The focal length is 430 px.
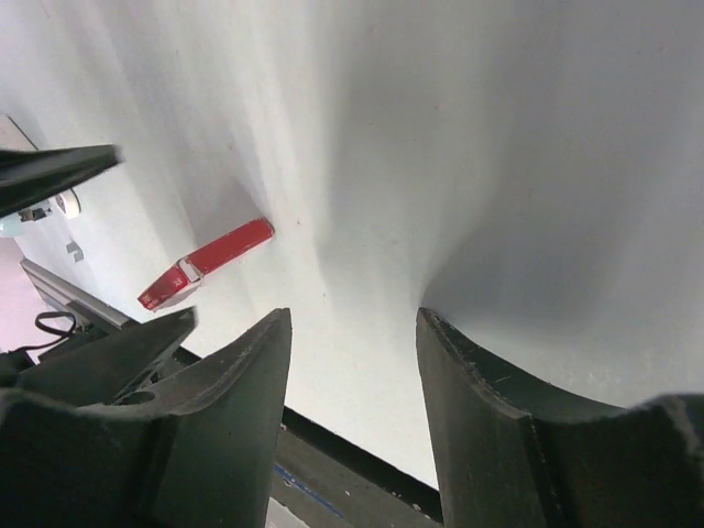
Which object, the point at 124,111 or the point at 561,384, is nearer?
the point at 561,384

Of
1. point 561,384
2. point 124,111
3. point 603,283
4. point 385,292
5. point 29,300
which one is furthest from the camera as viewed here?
point 29,300

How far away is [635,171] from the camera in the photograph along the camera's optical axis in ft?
0.29

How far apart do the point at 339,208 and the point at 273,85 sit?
0.05m

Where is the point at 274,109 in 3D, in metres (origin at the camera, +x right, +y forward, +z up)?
(-0.029, 0.150, 0.055)

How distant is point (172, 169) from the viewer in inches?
8.64

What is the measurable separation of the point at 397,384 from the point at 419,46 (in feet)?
0.42

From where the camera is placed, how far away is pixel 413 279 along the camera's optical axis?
0.479 ft

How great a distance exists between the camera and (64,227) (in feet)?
1.33

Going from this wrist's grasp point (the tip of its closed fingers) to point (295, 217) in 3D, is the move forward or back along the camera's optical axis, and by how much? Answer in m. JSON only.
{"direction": "forward", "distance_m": 0.021}

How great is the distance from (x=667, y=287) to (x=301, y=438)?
0.23 meters

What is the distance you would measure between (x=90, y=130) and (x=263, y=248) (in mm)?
159

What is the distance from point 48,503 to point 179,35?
0.17 meters

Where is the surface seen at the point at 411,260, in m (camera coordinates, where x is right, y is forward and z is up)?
(0.018, 0.142, 0.002)

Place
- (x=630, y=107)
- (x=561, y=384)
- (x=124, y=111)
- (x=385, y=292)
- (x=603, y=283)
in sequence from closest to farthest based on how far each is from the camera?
(x=630, y=107) → (x=603, y=283) → (x=561, y=384) → (x=385, y=292) → (x=124, y=111)

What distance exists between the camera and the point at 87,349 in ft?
0.60

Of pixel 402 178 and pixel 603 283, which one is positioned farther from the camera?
pixel 402 178

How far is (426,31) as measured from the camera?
104 mm

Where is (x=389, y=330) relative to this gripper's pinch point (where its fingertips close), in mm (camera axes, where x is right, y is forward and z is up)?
(14, 18, -8)

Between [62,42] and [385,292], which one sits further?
[62,42]

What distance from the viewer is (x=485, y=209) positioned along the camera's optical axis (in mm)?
116

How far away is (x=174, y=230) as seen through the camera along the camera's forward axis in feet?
0.83

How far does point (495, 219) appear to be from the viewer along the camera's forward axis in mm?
116

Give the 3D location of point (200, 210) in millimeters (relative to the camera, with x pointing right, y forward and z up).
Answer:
(-80, 220, 29)

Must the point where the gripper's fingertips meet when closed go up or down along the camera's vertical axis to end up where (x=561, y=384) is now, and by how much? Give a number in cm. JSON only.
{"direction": "down", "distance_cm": 1.8}

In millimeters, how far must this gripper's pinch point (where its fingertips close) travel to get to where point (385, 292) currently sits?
16
